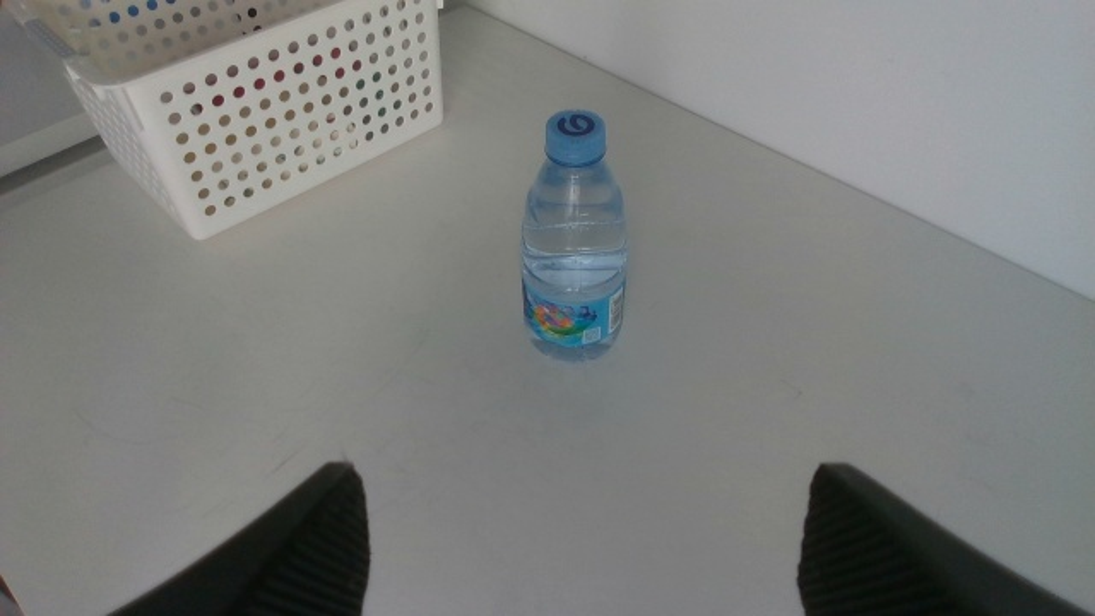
Which is nearer to bumping into the top border of the picture: the blue cap seen at (575, 127) or the bottle seen at (575, 228)? Format: JSON
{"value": "the blue cap"}

Viewed upside down, would the bottle seen at (575, 228) look higher in the photo than the blue cap seen at (575, 127)? Format: JSON
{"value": "yes"}

